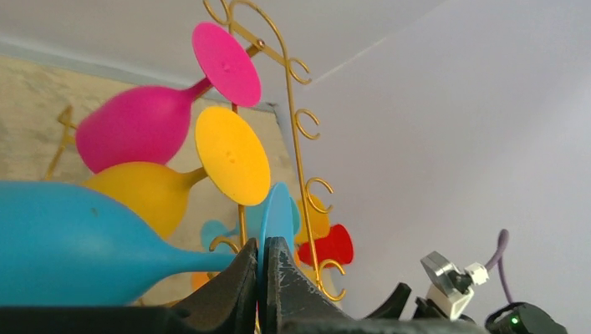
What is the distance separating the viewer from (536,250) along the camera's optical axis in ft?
2.442

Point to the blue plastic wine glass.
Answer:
(37,235)

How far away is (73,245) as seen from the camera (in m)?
0.146

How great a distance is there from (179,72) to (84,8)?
240 millimetres

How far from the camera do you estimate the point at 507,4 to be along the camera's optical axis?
785mm

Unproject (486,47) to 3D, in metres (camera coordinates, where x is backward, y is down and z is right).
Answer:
(-0.804, -0.262, 0.418)

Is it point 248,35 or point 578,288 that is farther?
point 578,288

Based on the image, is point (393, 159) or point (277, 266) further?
point (393, 159)

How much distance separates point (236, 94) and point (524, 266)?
2.484ft

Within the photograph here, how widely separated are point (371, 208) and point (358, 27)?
1.446 ft

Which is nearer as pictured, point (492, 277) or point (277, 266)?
point (277, 266)

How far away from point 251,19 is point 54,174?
0.405 meters

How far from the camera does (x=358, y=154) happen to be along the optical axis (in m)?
0.958

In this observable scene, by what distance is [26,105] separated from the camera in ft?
1.578

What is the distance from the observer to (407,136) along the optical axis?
890 millimetres

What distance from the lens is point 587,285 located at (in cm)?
69.9

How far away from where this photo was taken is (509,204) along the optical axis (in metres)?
0.772

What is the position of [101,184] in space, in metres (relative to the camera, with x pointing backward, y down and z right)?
(-0.277, 0.014, -0.152)
